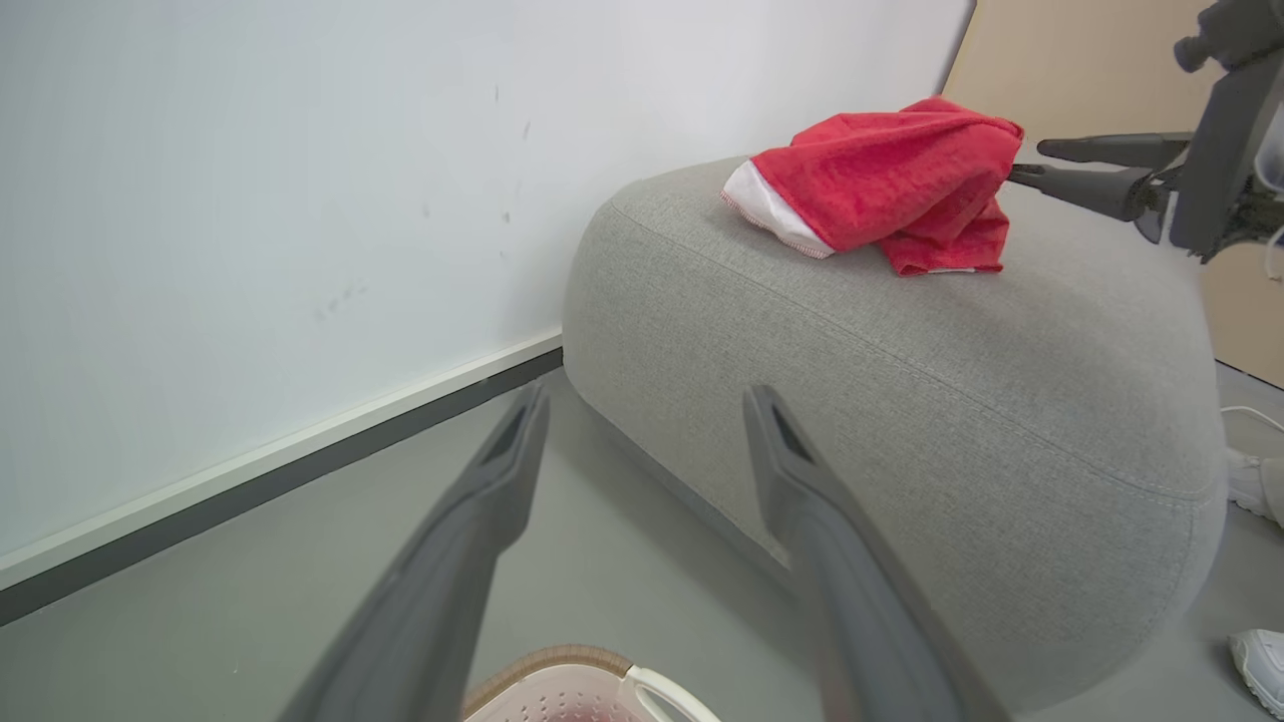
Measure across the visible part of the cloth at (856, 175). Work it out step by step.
Physical size ≈ 17.4 cm
Edges: (751, 159), (994, 198)
Apparent size = sqrt((994 - 751)^2 + (198 - 159)^2) = 246 px
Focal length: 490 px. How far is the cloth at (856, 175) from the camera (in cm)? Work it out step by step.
Distance = focal length * physical size / apparent size = 490 * 17.4 / 246 = 34.7 cm
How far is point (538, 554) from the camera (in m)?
0.518
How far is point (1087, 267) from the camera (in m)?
0.408
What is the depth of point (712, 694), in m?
0.440
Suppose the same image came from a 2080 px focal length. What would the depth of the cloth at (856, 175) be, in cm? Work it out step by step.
Distance = focal length * physical size / apparent size = 2080 * 17.4 / 246 = 147.1 cm
